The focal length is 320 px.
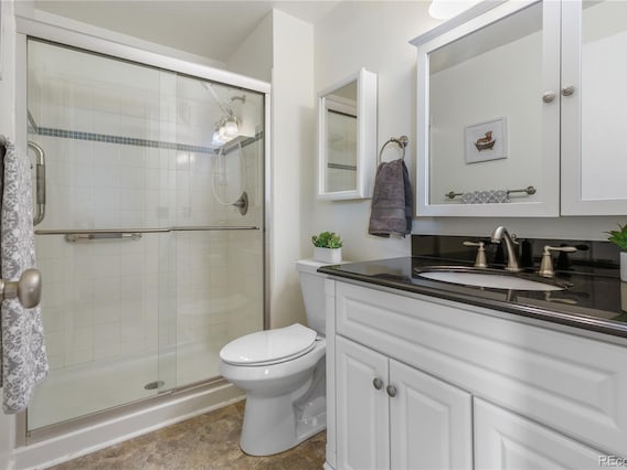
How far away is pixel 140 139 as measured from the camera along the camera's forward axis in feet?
6.45

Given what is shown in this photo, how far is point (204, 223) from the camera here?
2.11 meters

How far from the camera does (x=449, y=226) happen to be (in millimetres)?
1405

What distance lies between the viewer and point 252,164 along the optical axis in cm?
214

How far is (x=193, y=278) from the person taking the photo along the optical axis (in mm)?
2167

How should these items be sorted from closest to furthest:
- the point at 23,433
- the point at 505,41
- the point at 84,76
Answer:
the point at 505,41 → the point at 23,433 → the point at 84,76

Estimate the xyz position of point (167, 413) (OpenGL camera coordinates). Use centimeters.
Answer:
(-77, -93, -170)

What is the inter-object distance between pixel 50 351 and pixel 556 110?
257cm

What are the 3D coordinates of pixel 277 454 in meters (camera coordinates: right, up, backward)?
(-0.16, -0.98, -1.45)

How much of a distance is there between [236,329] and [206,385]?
1.33 ft

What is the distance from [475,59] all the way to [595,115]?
501 mm

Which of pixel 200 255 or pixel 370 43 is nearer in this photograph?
pixel 370 43

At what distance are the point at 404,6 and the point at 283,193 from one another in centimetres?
118

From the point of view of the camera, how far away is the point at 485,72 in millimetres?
1255

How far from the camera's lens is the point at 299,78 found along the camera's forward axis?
213cm

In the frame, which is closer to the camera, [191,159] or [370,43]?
[370,43]

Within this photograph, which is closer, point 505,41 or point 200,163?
point 505,41

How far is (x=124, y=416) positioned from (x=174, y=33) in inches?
95.4

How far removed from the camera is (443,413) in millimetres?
846

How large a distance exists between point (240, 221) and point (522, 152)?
1617 millimetres

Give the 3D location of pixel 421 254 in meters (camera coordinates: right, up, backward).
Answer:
(0.50, -0.09, -1.50)

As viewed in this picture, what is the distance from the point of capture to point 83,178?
1.86 metres

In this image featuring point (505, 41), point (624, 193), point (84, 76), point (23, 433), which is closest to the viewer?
point (624, 193)
